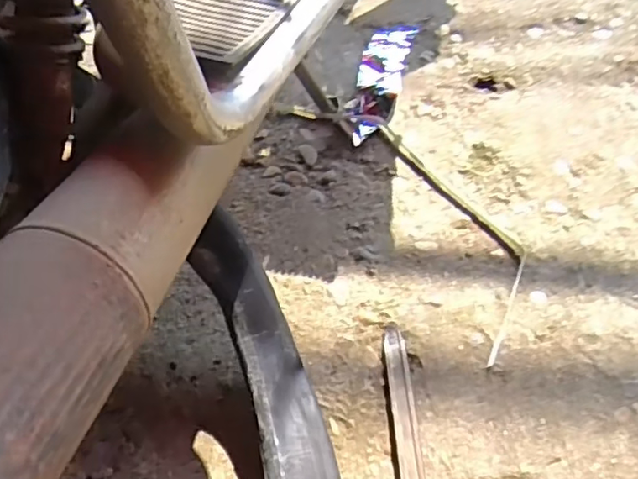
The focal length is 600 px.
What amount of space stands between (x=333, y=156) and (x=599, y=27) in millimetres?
570

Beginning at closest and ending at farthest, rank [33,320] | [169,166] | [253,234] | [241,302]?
[33,320]
[169,166]
[241,302]
[253,234]

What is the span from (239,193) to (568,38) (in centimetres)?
66.0

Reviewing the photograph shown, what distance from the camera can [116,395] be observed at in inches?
26.44

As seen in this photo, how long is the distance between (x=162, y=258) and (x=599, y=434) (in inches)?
21.49

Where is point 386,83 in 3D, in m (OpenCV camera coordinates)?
(0.112, -0.259, 1.001)

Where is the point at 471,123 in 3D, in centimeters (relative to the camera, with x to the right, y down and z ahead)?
(23.7, -18.2, 94.9)

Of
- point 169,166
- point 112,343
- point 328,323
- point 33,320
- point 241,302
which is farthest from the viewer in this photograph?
point 328,323

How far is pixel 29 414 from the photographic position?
0.787ft

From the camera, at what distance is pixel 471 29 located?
43.46 inches

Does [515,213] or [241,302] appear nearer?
[241,302]

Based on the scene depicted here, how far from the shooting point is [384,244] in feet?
2.63

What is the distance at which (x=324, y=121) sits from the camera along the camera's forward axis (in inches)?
37.23

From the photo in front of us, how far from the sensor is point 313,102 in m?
0.97

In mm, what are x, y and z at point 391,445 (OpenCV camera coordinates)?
(77, 220, 643)

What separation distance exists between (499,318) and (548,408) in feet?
0.37

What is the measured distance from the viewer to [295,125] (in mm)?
949

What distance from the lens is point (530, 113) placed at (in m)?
0.96

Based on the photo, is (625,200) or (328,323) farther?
(625,200)

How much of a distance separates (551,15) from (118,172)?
1.02 m

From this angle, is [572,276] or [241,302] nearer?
[241,302]

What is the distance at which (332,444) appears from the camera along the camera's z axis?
2.126 ft
